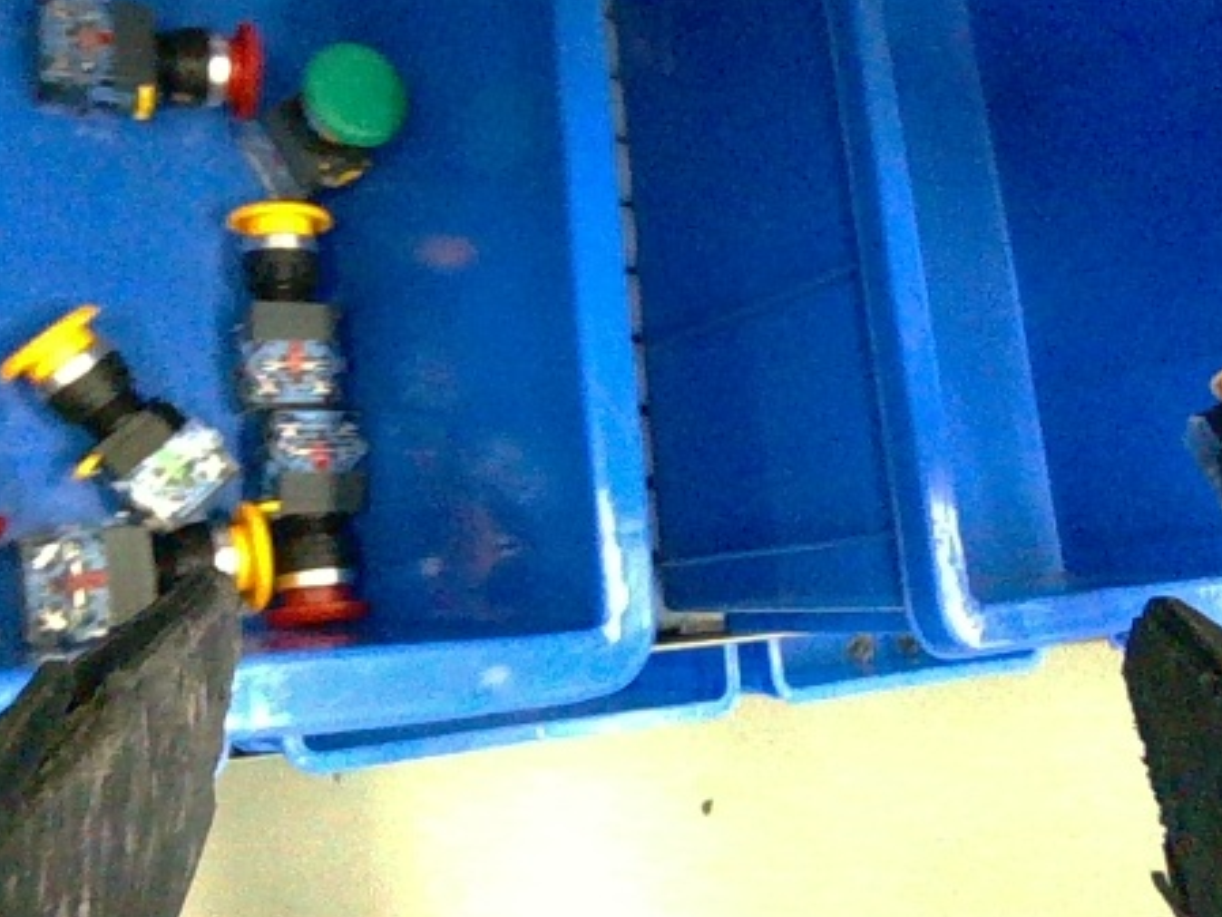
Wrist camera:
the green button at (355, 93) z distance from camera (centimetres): 38.6
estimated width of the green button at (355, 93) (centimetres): 3.8
